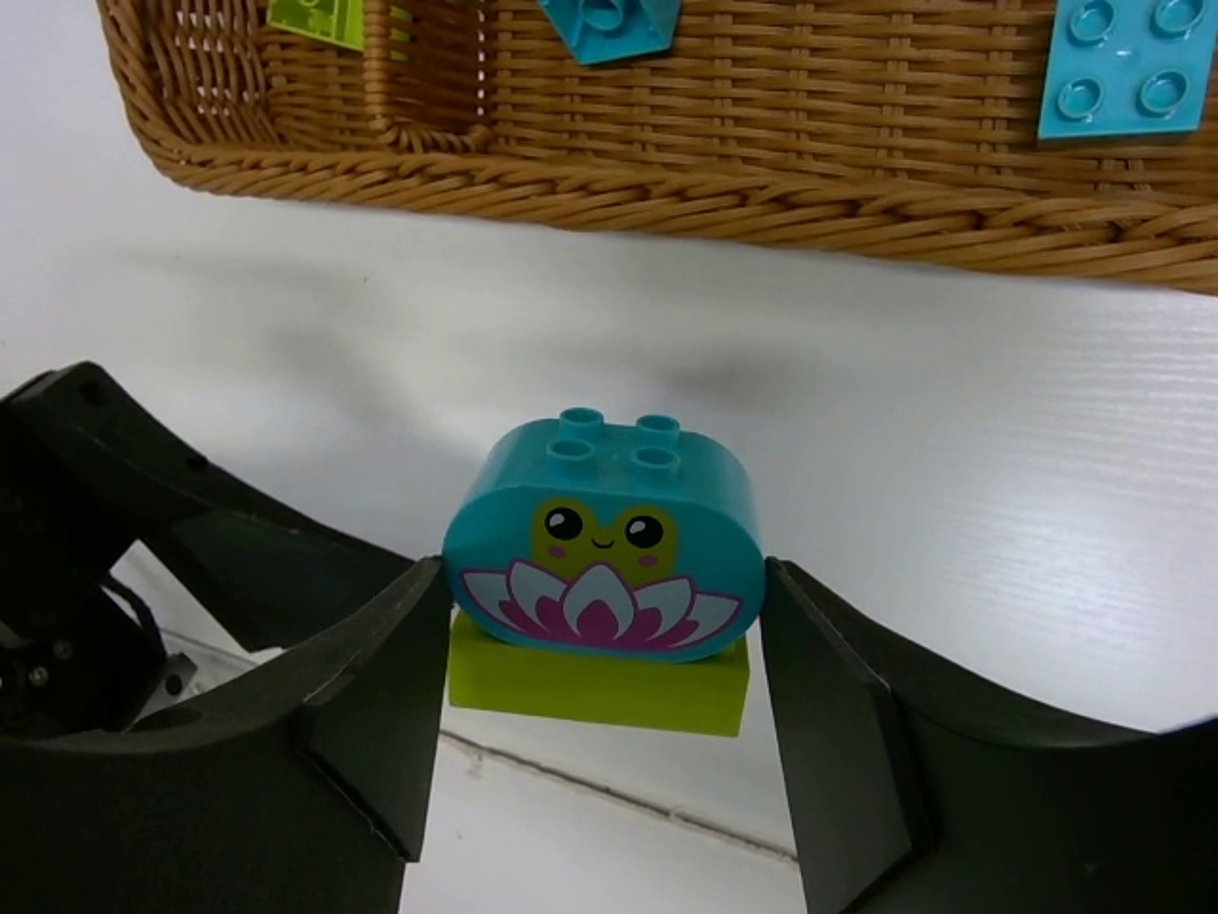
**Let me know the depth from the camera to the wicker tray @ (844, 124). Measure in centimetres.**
21.5

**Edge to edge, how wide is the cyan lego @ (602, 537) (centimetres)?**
5.7

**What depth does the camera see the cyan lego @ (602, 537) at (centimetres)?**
13.9

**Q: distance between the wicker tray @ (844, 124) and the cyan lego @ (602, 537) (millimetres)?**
151

